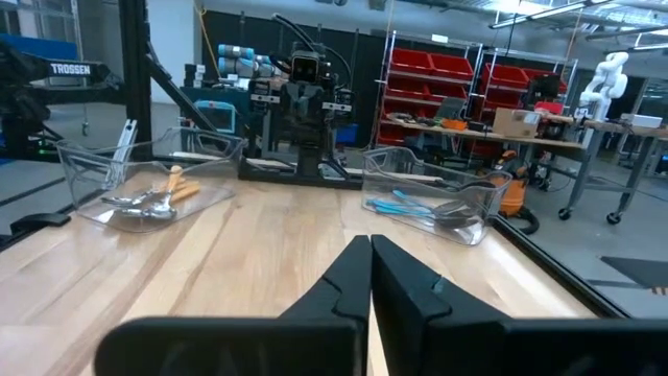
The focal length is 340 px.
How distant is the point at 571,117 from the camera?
346.2 cm

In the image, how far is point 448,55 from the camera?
4670 millimetres

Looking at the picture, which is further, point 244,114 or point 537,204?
point 537,204

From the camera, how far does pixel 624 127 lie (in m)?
3.213

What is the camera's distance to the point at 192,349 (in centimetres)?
3.5

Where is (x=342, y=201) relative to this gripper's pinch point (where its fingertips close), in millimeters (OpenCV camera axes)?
(4, 3, 588)

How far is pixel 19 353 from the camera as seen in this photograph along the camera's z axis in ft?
0.889

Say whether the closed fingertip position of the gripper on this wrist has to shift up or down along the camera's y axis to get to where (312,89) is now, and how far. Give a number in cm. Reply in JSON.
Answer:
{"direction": "up", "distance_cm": 18.6}

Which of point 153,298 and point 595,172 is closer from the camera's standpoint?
point 153,298

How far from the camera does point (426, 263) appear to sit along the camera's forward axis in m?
0.494

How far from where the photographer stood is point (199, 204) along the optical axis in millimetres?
589

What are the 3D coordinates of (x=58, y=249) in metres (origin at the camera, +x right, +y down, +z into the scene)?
(-0.343, 0.072, 0.413)

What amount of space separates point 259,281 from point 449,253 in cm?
30.0

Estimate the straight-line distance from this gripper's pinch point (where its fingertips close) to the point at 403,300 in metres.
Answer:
0.040

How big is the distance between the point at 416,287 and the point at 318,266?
390mm

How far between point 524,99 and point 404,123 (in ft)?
7.971

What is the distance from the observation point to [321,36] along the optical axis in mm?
4706

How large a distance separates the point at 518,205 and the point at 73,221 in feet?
11.621

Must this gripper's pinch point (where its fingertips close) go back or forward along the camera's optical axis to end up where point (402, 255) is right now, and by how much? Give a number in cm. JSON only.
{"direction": "back", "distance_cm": 2.1}

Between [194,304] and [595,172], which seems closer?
[194,304]

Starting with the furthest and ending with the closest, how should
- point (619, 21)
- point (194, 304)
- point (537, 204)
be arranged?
point (619, 21), point (537, 204), point (194, 304)

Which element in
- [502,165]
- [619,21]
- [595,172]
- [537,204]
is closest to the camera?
[502,165]

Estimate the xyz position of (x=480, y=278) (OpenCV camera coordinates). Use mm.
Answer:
(203, 123, 471)

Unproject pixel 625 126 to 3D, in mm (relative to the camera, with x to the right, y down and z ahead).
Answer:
(2801, -616, 3218)

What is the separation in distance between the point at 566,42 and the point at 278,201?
5.872 metres

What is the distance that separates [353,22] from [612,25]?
3615mm

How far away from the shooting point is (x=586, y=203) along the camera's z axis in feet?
13.425
